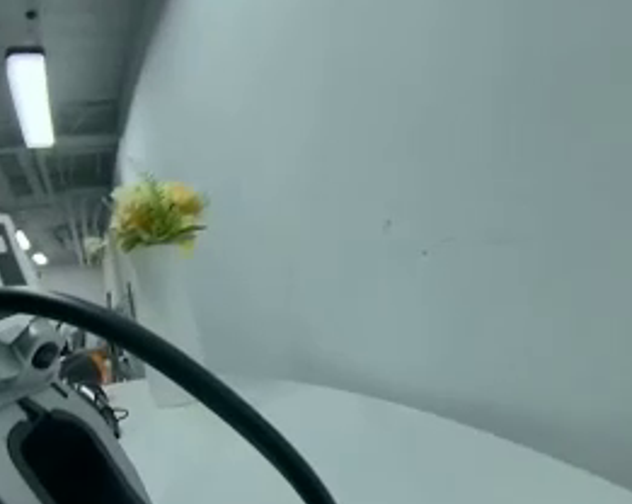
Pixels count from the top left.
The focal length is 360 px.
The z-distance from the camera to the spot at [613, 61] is 23.5 cm.
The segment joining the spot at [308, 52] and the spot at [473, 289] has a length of 46.6 cm.
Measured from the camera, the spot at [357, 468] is 26.7 cm away.
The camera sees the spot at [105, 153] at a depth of 337.3 cm.
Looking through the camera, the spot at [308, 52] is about 59.1 cm away.
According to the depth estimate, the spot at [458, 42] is 35.7 cm from the camera.
